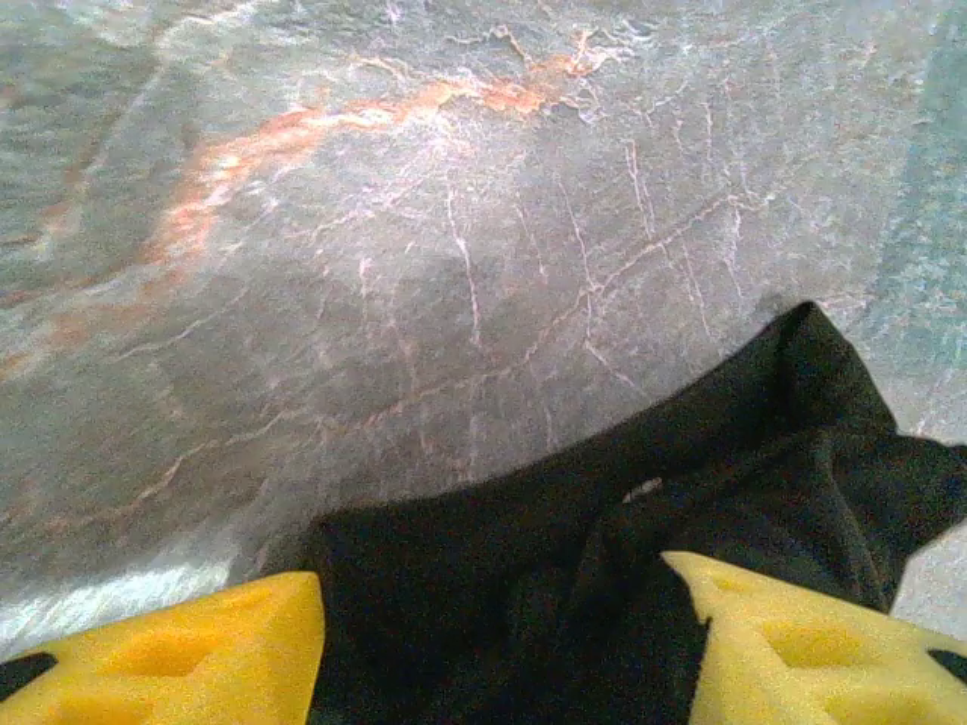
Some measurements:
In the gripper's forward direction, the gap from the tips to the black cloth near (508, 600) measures 27 millimetres.
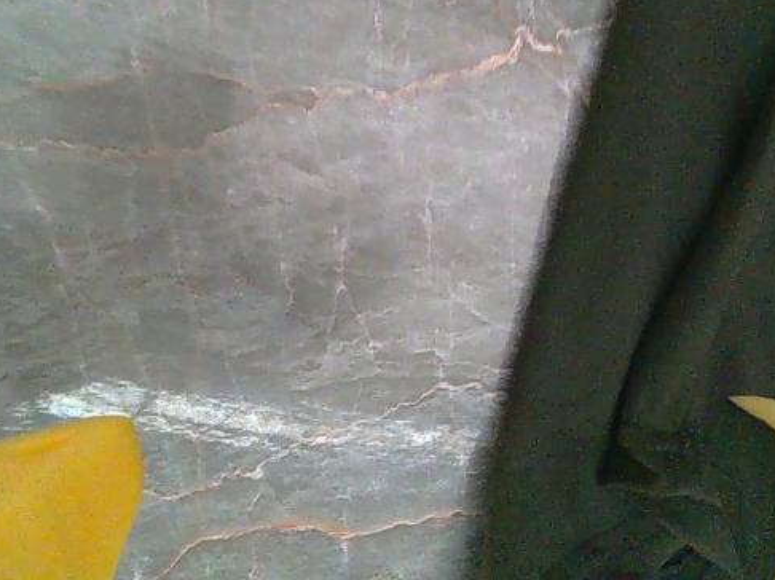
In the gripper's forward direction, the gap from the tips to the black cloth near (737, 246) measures 89 millimetres.
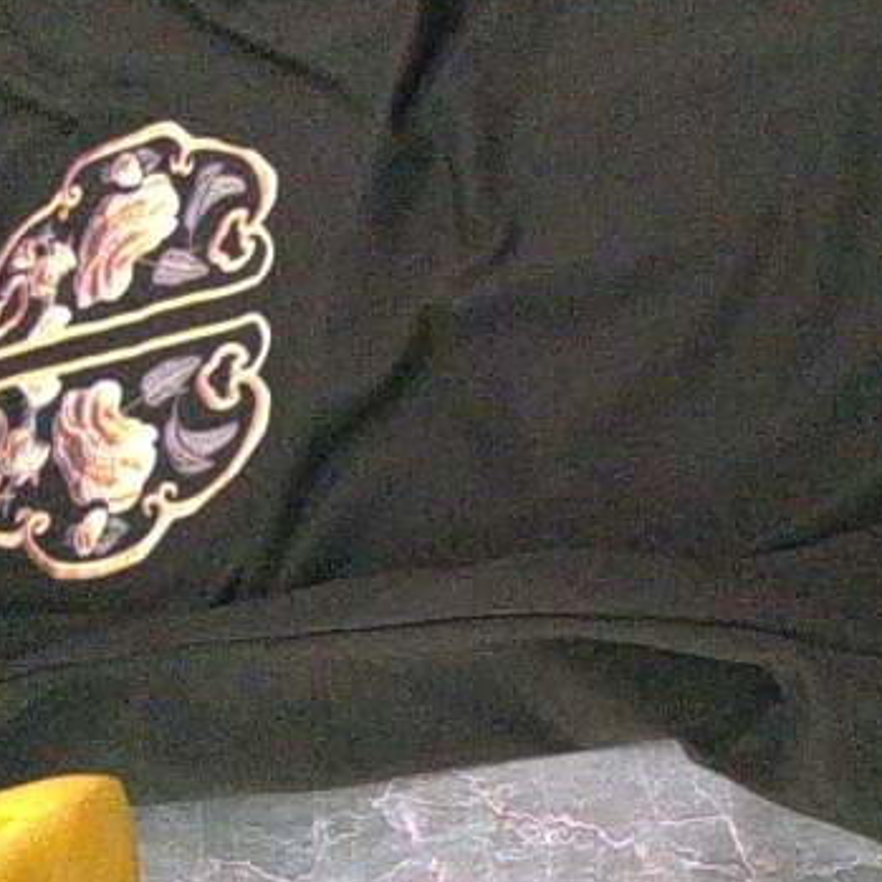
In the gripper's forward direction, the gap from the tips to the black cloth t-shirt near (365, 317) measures 202 millimetres.
